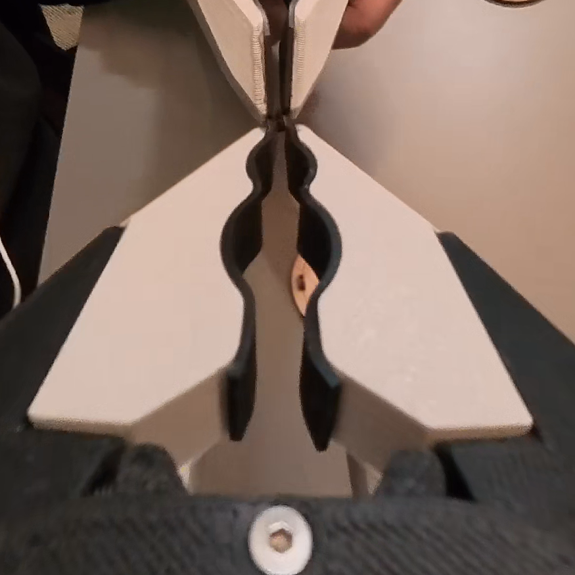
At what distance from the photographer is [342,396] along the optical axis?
0.074m

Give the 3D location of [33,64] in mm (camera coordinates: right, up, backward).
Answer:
(-166, 146, -320)

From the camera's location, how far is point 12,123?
29.1cm

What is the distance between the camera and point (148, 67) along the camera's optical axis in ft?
0.977

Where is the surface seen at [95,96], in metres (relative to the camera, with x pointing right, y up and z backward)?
(-0.115, 0.115, -0.298)

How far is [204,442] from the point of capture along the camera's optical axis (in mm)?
78

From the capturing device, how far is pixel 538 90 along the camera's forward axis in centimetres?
26.3

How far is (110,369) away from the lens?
0.243 feet

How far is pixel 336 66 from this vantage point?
0.923 feet

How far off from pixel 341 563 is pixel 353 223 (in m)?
0.055

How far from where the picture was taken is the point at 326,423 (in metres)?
0.082

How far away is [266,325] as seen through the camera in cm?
25.6

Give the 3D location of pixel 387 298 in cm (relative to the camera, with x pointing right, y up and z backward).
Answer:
(1.5, -0.1, -8.3)
